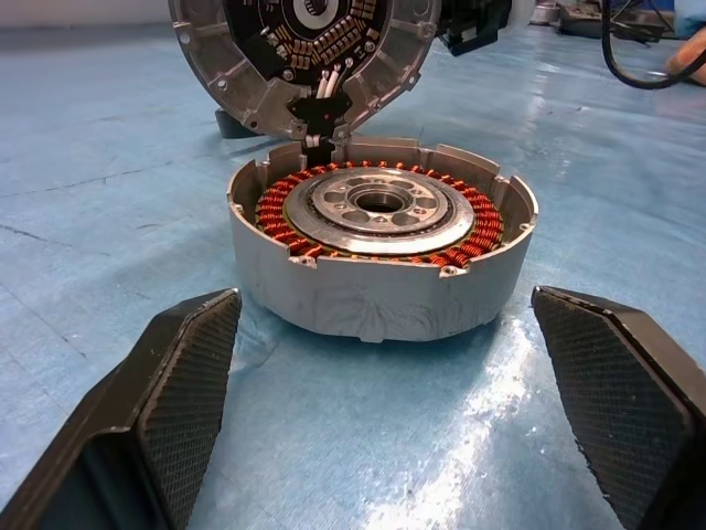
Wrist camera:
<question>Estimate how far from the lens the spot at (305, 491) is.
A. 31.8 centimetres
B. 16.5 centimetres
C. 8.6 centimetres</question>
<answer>C. 8.6 centimetres</answer>
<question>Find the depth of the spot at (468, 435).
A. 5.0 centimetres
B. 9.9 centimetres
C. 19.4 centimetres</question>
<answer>B. 9.9 centimetres</answer>
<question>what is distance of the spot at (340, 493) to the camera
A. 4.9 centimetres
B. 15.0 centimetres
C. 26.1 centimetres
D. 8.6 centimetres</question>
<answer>D. 8.6 centimetres</answer>
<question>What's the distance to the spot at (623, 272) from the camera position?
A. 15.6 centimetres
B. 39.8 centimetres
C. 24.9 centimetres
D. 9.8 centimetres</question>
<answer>A. 15.6 centimetres</answer>
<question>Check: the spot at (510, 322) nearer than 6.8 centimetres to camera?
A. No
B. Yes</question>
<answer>A. No</answer>
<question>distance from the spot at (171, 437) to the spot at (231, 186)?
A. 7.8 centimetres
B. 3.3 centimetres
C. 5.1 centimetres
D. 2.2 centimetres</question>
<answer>A. 7.8 centimetres</answer>
